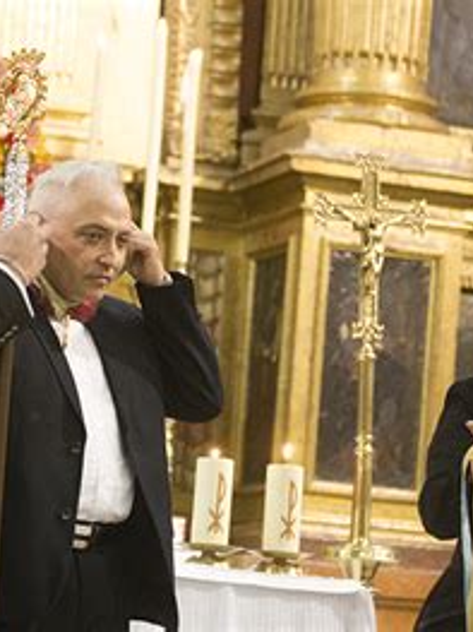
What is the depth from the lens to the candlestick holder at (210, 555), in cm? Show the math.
Edge pixels: (188, 547), (240, 549)
Real span parallel to the image plane ≈ 14.1 cm
Apparent span = sqrt((240 - 188)^2 + (549 - 547)^2) = 52 px
Focal length ≈ 2080 px
Depth = focal length * real span / apparent span = 2080 * 14.1 / 52 = 564.0 cm
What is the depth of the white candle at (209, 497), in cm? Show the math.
Edge pixels: (216, 449), (209, 545)
Real span parallel to the image plane ≈ 25.7 cm
Apparent span = sqrt((216 - 209)^2 + (545 - 449)^2) = 96 px
Depth = focal length * real span / apparent span = 2080 * 25.7 / 96 = 556.8 cm
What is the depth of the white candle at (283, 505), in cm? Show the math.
Edge pixels: (288, 442), (280, 554)
Real span parallel to the image plane ≈ 30.0 cm
Apparent span = sqrt((288 - 280)^2 + (554 - 442)^2) = 112 px
Depth = focal length * real span / apparent span = 2080 * 30.0 / 112 = 557.1 cm
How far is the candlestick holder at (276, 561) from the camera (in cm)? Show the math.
Edge pixels: (257, 564), (302, 568)
Real span parallel to the image plane ≈ 12.3 cm
Apparent span = sqrt((302 - 257)^2 + (568 - 564)^2) = 45 px
Depth = focal length * real span / apparent span = 2080 * 12.3 / 45 = 568.5 cm
